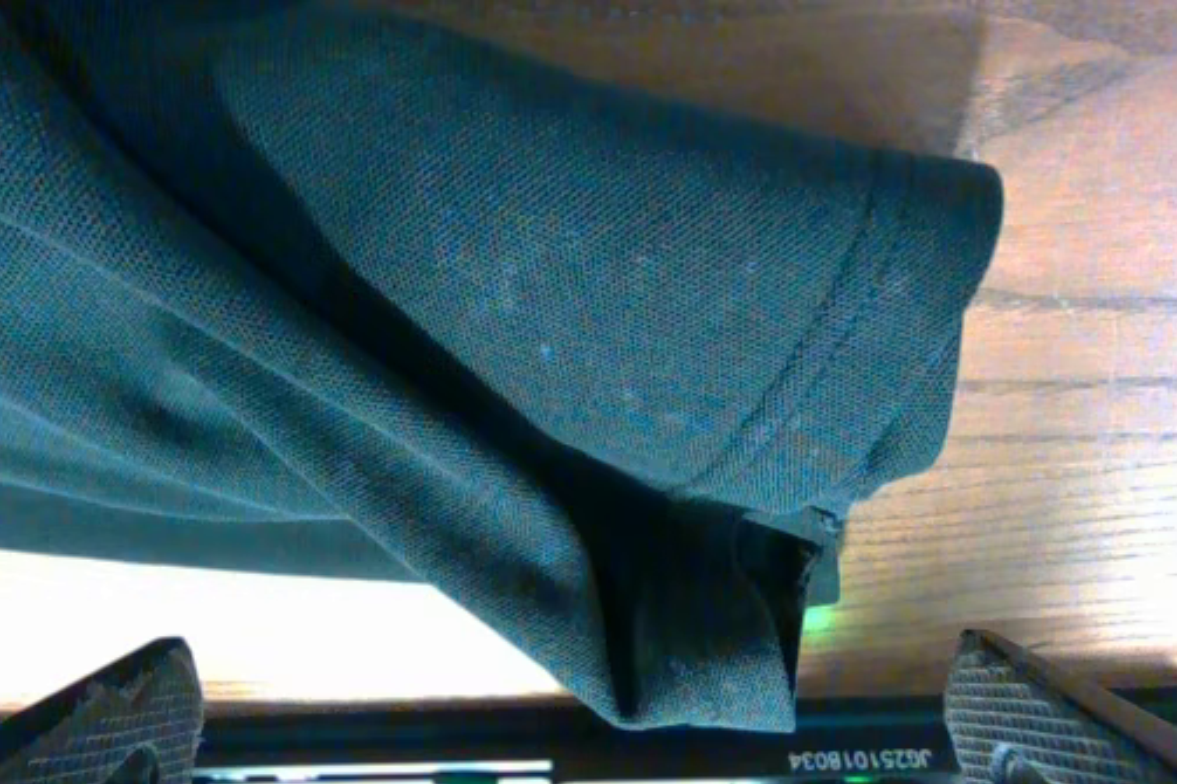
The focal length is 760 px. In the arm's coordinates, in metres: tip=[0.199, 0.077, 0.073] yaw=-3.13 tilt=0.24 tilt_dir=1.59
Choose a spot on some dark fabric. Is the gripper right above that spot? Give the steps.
Dark fabric: pixel (284, 267)
Spot straight below the gripper: (566, 427)
Gap right in the picture ≈ -0.046 m
Gap up in the picture ≈ 0.030 m
Picture right, in the arm's axes = (cos(yaw), sin(yaw)) = (cos(-3.13), sin(-3.13)) = (-1.000, -0.012)
Picture up, in the arm's axes = (-sin(yaw), cos(yaw)) = (0.012, -1.000)
Move = gap right × picture right + gap up × picture up = -0.046 × (-1.000, -0.012) + 0.030 × (0.012, -1.000) = (0.046, -0.029) m
Target = tip + move = (0.199, 0.077) + (0.046, -0.029) = (0.245, 0.048) m
Distance to move = √(0.046² + (-0.029)²) = 0.054 m
Lined up (within 0.02 m)? 0.054 ≥ 0.02, so no
